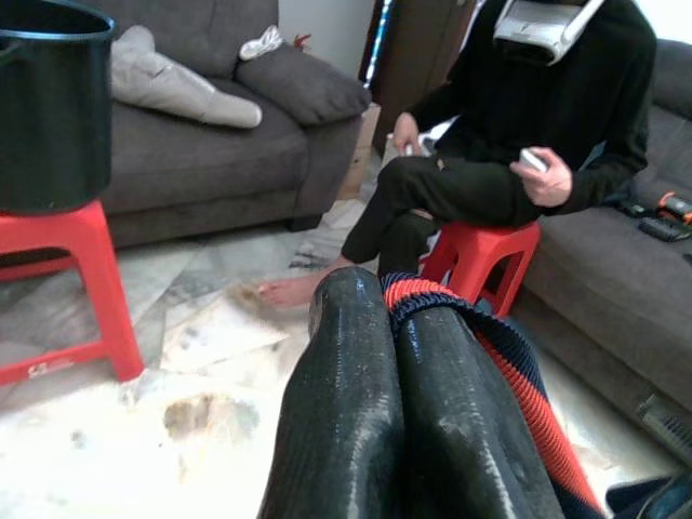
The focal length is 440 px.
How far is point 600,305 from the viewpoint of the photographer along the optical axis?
1.162 meters

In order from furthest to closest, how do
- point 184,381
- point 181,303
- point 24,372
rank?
point 181,303
point 184,381
point 24,372

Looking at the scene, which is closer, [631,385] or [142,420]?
[142,420]

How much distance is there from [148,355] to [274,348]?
302 mm

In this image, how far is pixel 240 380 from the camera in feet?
3.453

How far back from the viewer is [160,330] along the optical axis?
110.5 cm

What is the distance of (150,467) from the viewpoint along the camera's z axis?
84.6 cm

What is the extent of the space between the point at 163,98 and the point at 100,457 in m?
0.838

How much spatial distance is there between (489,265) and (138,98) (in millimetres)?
971

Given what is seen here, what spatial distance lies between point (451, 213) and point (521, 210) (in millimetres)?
167

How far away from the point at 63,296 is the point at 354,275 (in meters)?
1.256

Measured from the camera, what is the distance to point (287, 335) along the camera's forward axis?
1.207 m

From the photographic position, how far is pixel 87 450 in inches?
33.17

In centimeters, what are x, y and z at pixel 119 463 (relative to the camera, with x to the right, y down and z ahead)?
(-43.9, 38.4, 83.8)

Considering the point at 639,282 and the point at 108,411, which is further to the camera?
the point at 639,282

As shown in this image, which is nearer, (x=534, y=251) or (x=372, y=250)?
(x=372, y=250)

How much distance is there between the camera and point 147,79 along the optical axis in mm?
1090

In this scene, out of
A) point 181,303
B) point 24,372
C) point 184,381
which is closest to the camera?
point 24,372

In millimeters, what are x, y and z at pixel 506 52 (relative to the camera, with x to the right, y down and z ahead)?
(346, -461, 956)

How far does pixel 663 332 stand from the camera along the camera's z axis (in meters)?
1.053

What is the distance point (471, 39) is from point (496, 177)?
1.236 ft

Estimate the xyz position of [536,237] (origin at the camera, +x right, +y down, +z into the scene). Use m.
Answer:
(0.517, -0.069, 1.205)

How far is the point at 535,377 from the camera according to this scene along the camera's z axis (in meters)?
0.088
